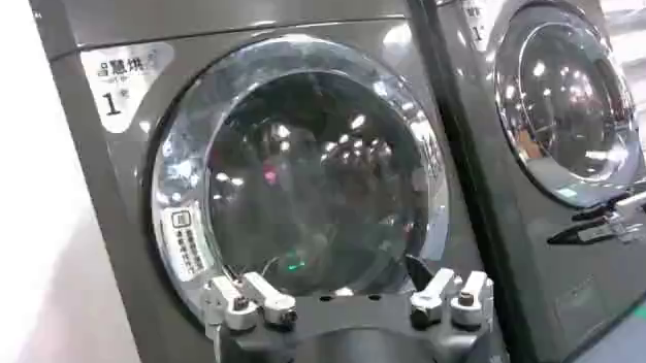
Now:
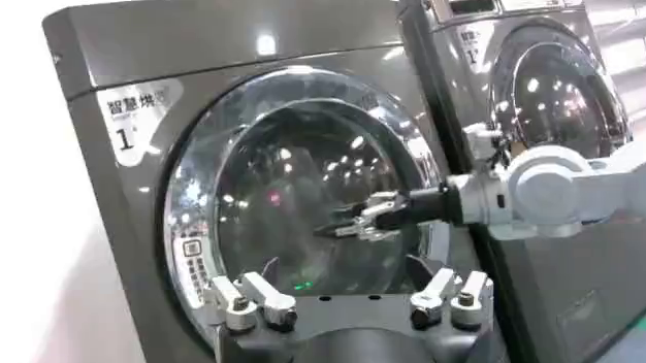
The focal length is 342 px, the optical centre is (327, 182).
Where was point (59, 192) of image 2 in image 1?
[49, 169]
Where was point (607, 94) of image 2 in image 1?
[614, 79]
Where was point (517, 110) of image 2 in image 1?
[522, 95]
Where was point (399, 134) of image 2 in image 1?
[402, 114]
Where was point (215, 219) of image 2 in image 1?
[206, 197]
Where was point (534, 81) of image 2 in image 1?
[540, 65]
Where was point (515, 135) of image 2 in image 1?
[520, 121]
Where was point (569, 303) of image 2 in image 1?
[567, 290]
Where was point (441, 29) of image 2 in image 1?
[447, 3]
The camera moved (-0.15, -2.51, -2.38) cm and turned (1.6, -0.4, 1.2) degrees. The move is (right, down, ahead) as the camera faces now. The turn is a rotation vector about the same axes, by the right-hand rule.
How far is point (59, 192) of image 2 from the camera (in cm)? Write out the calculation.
Match in image 1: (49, 169)
Lens distortion: small
Without the rotation = (49, 169) rotated by (-1.6, 0.4, -1.2) degrees = (53, 184)
Disparity in y = 184 - 192 = -8 px, too small to triangulate
Depth ≈ 109.4 cm
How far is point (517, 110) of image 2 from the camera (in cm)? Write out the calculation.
Match in image 1: (522, 95)
Lens distortion: small
Without the rotation = (522, 95) rotated by (-1.6, 0.4, -1.2) degrees = (522, 101)
Disparity in y = 101 - 110 = -9 px, too small to triangulate
Depth ≈ 87.8 cm
